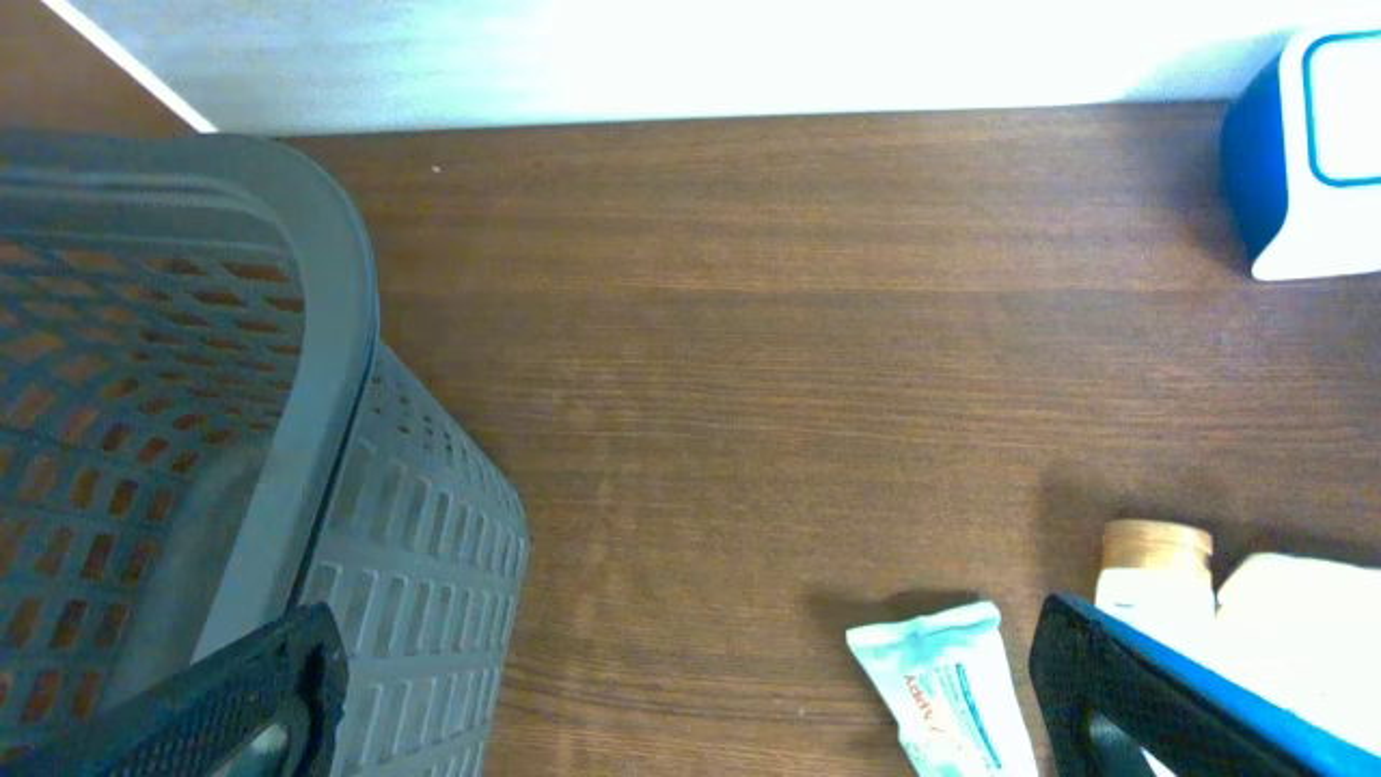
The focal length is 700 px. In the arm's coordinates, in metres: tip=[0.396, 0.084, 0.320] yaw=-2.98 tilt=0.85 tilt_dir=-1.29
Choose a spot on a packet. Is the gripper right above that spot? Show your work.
Packet: pixel (933, 659)
Spot straight below the gripper: (771, 662)
Error right in the picture ≈ 0.083 m
Error up in the picture ≈ 0.001 m
Picture right, in the arm's axes = (cos(yaw), sin(yaw)) = (cos(-2.98), sin(-2.98)) = (-0.987, -0.161)
Picture up, in the arm's axes = (-sin(yaw), cos(yaw)) = (0.161, -0.987)
Move = error right * picture right + error up * picture up = 0.083 * (-0.987, -0.161) + 0.001 * (0.161, -0.987) = (-0.082, -0.014) m
New position = tip + move = (0.396, 0.084) + (-0.082, -0.014) = (0.314, 0.070) m
Length of the move = sqrt((-0.082)^2 + (-0.014)^2) = 0.083 m
Lined up (within 0.02 m)? 0.083 >= 0.02, so no
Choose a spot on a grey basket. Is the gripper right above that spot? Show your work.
Grey basket: pixel (290, 514)
Spot straight below the gripper: (771, 662)
Error right in the picture ≈ -0.106 m
Error up in the picture ≈ 0.031 m
Picture right, in the arm's axes = (cos(yaw), sin(yaw)) = (cos(-2.98), sin(-2.98)) = (-0.987, -0.161)
Picture up, in the arm's axes = (-sin(yaw), cos(yaw)) = (0.161, -0.987)
Move = error right * picture right + error up * picture up = -0.106 * (-0.987, -0.161) + 0.031 * (0.161, -0.987) = (0.110, -0.014) m
New position = tip + move = (0.396, 0.084) + (0.110, -0.014) = (0.506, 0.070) m
Length of the move = sqrt(0.110^2 + (-0.014)^2) = 0.111 m
Lined up (within 0.02 m)? 0.111 >= 0.02, so no
